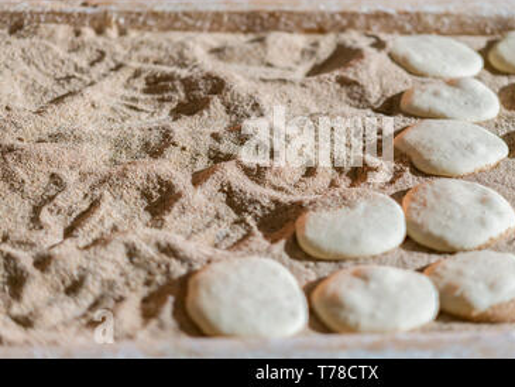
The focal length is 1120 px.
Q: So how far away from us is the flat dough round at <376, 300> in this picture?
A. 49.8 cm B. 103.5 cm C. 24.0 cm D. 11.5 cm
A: B. 103.5 cm
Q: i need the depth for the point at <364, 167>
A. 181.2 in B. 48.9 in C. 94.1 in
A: B. 48.9 in
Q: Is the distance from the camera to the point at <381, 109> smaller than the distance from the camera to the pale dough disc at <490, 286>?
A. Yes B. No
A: B. No
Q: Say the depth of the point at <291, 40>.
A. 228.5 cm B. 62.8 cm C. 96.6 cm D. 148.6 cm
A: D. 148.6 cm
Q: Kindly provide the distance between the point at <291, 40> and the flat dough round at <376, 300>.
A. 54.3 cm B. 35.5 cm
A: A. 54.3 cm
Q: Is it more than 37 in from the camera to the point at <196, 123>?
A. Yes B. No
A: A. Yes
